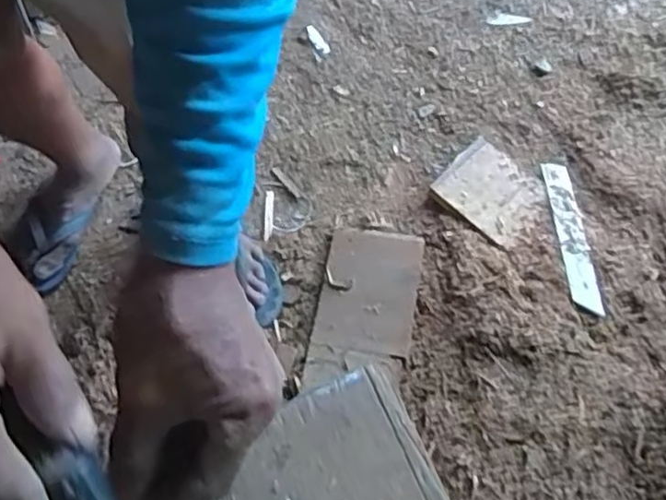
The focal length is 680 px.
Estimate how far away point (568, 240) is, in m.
1.065
